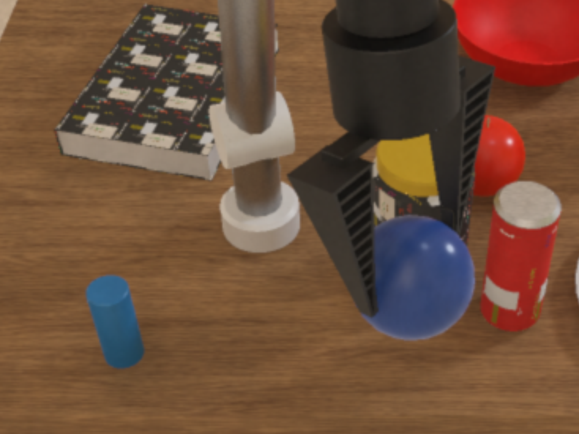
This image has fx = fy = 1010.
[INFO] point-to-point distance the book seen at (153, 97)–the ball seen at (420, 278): 609 millimetres
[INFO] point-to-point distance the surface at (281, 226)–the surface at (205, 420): 195 millimetres
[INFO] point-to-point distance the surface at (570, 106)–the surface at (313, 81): 282 millimetres
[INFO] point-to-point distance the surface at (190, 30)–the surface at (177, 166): 199 millimetres
